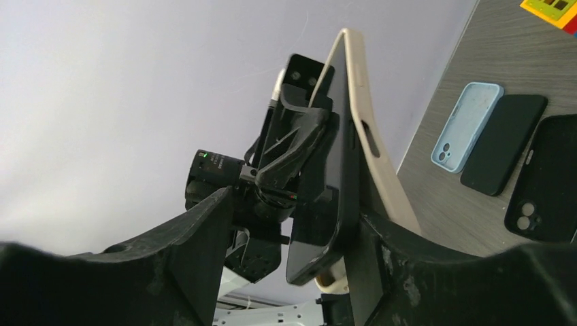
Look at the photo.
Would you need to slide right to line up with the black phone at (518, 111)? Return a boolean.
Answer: true
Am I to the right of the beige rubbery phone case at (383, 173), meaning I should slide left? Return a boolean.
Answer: false
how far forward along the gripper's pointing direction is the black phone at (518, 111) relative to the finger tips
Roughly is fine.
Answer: 9in
